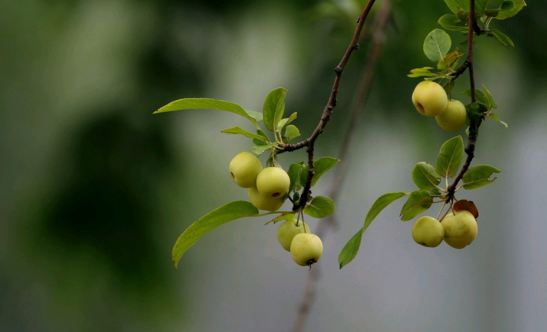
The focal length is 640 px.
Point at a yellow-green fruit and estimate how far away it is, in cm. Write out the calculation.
Position in the image: (459, 229)
Edges: (455, 248), (463, 209)
Span in pixels = √((463 − 455)² + (248 − 209)²) = 40 px
Real span ≈ 2.2 cm
Distance from the camera = focal length × real span / span in pixels = 640 × 2.2 / 40 = 35.2 cm
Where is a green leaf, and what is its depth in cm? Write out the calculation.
Position in the image: (204, 105)
Edges: (154, 112), (256, 120)
Span in pixels = √((256 − 154)² + (120 − 112)²) = 102 px
Real span ≈ 5.4 cm
Distance from the camera = focal length × real span / span in pixels = 640 × 5.4 / 102 = 33.9 cm
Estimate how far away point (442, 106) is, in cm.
33.8
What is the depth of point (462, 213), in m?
0.365
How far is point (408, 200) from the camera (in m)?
0.366
